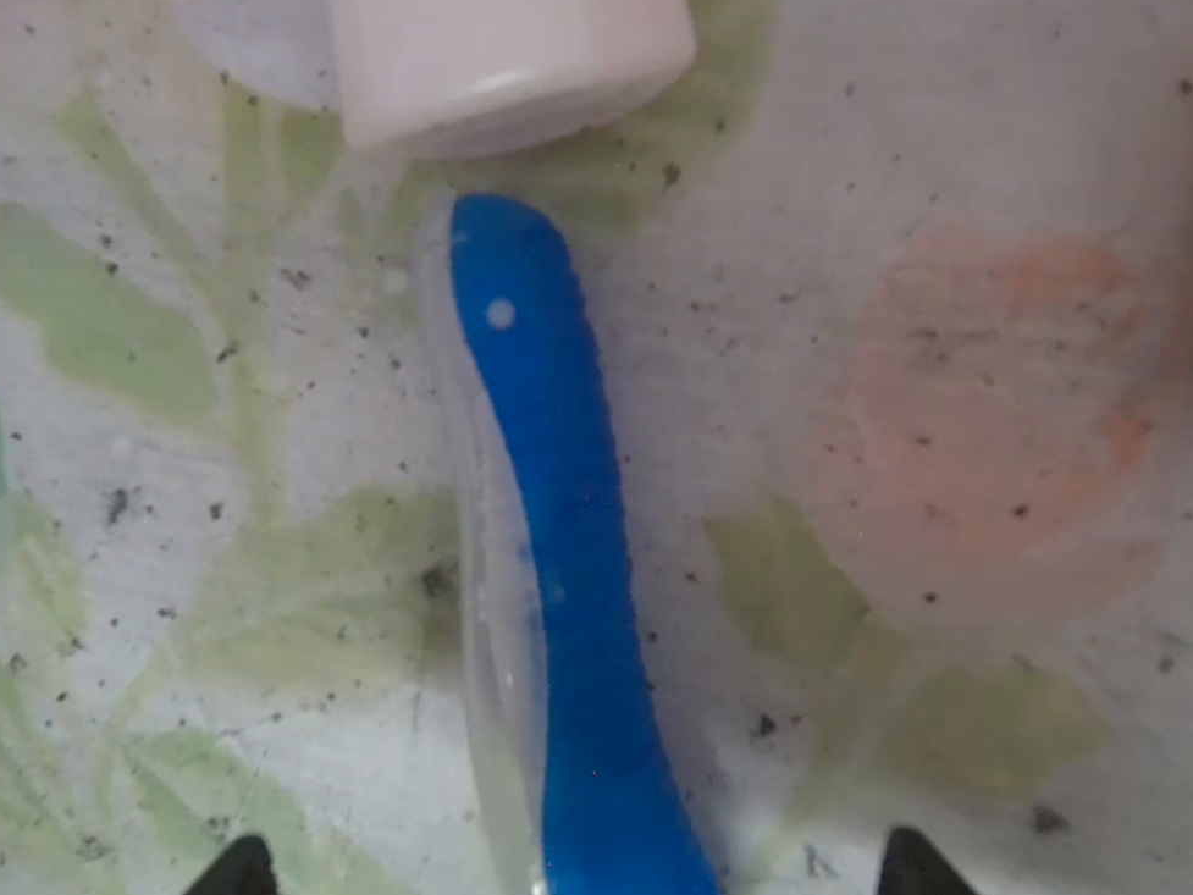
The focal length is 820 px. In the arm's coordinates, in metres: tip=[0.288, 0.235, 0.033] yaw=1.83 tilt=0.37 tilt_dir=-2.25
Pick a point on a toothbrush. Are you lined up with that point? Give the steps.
Toothbrush: at (565, 523)
Where the gripper would land: (589, 826)
Error right in the picture ≈ -0.003 m
Error up in the picture ≈ 0.036 m
Picture right, in the arm's axes = (cos(yaw), sin(yaw)) = (cos(1.83), sin(1.83)) = (-0.256, 0.967)
Picture up, in the arm's axes = (-sin(yaw), cos(yaw)) = (-0.967, -0.256)
Move = error right × picture right + error up × picture up = -0.003 × (-0.256, 0.967) + 0.036 × (-0.967, -0.256) = (-0.034, -0.012) m
Goal = tip + move = (0.288, 0.235) + (-0.034, -0.012) = (0.254, 0.223) m
Length of the move = √((-0.034)² + (-0.012)²) = 0.036 m
Lined up (within 0.02 m)? 0.036 ≥ 0.02, so no
